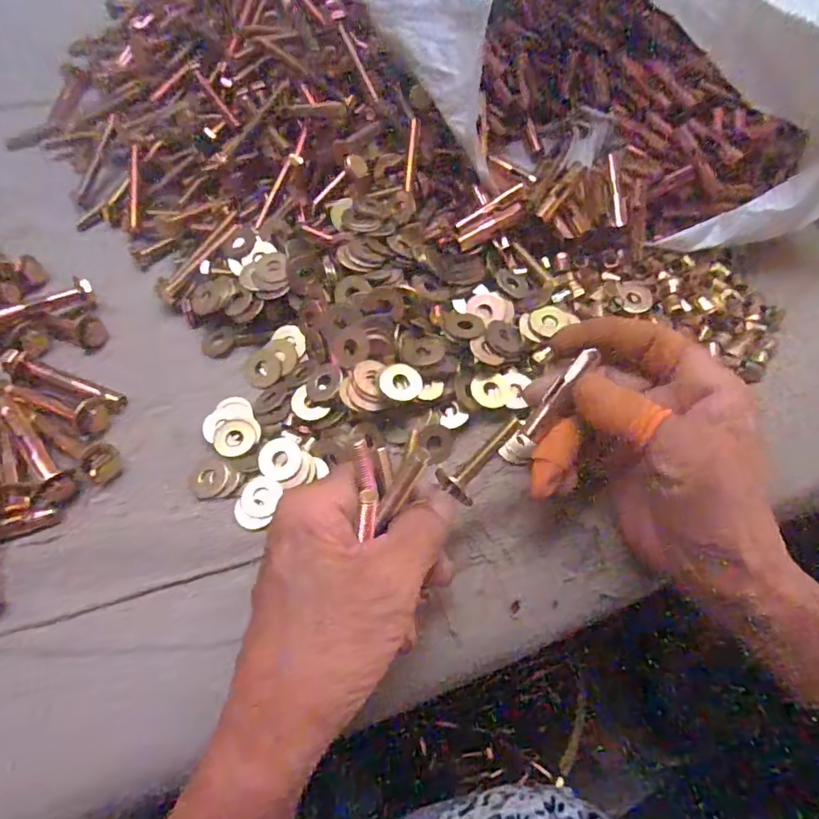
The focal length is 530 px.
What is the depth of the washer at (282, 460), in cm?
26.7
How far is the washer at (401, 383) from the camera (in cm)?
26.4
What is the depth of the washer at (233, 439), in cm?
27.4
